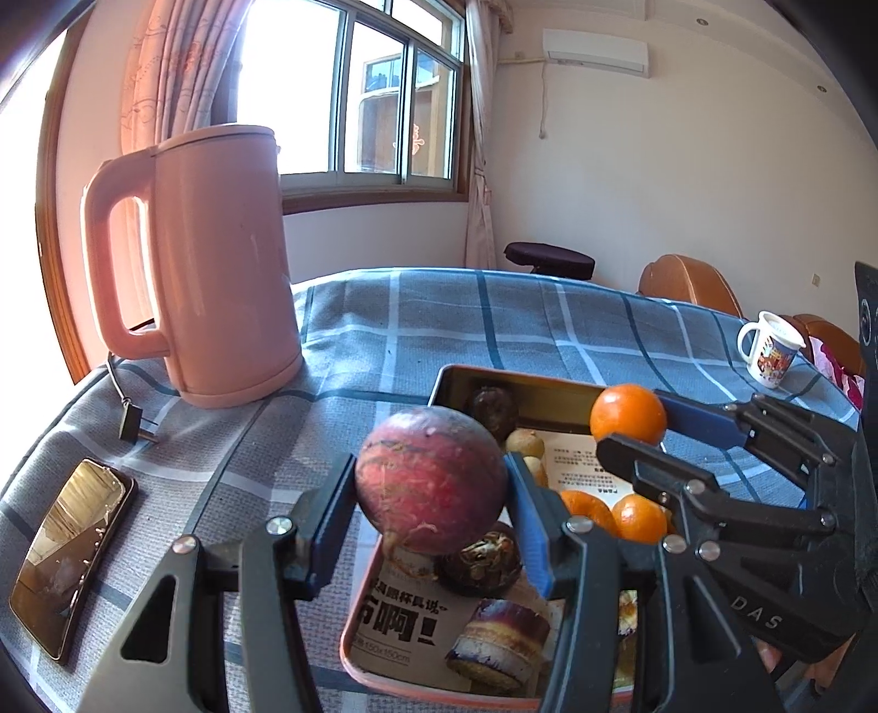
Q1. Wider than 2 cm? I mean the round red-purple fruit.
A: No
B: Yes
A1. B

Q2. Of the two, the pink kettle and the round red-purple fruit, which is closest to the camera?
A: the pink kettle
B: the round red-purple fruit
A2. B

